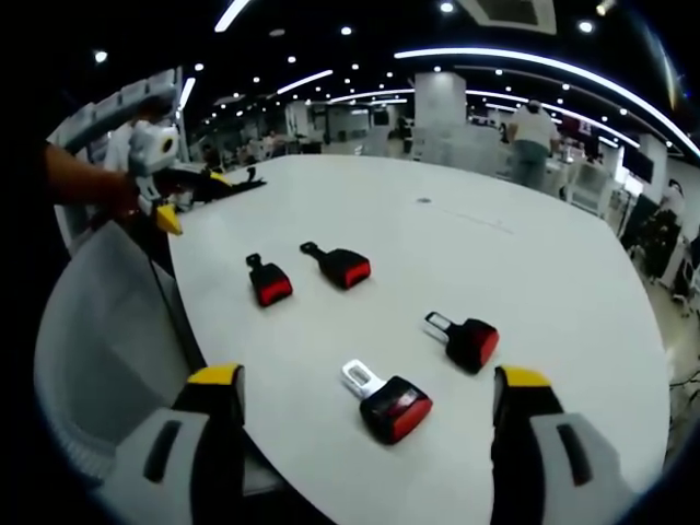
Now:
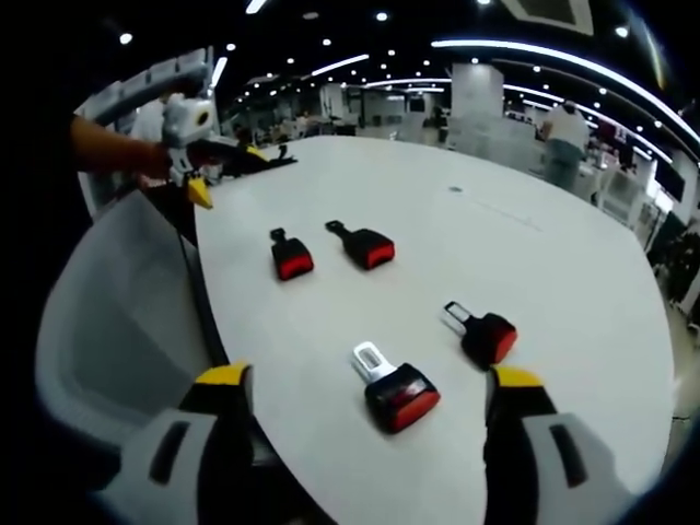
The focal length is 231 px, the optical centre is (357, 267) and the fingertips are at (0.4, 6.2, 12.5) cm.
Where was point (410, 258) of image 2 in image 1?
[385, 273]
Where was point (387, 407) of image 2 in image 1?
[384, 419]
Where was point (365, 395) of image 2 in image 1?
[360, 410]
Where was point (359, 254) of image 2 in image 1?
[336, 274]
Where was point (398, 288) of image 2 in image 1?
[377, 304]
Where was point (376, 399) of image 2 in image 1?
[372, 413]
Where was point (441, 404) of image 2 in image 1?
[434, 411]
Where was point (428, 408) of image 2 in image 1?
[422, 416]
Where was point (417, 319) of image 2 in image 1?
[400, 333]
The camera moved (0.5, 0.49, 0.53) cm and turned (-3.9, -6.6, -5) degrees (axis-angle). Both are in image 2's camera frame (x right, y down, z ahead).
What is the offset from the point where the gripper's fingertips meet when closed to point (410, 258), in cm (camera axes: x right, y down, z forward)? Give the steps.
In image 1: (385, 273)
Lens distortion: small
Corrected for the turn = (385, 273) rotated by (3.9, 6.6, 5) degrees = (413, 261)
Disparity in x = 413 - 410 = 3 px, too small to triangulate
Depth ≈ 32.9 cm
Right of the camera ≈ 7.7 cm
Down from the camera ≈ -1.2 cm
Offset = (right, down, depth) - fingertips = (7.7, -1.2, 32.9) - (0.4, 6.2, 12.5) = (7.3, -7.4, 20.4) cm
If I closed now, would that point be between the fingertips? no
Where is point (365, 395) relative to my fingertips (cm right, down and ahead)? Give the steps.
In image 1: (360, 410)
Lens distortion: too large to triangulate
Depth ≈ 16.3 cm
Right of the camera ≈ 0.6 cm
Down from the camera ≈ 10.2 cm
Offset = (right, down, depth) - fingertips = (0.6, 10.2, 16.3) - (0.4, 6.2, 12.5) = (0.2, 4.0, 3.8) cm
If I closed now, would that point be between the fingertips? no
